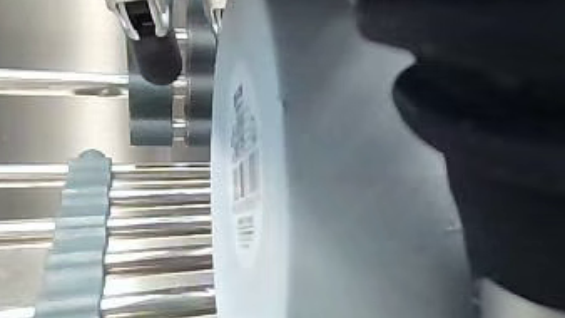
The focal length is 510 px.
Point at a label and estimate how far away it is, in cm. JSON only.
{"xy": [243, 128], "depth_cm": 9.2}
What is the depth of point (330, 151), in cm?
7.4
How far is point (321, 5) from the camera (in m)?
0.080
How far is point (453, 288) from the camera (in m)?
0.076
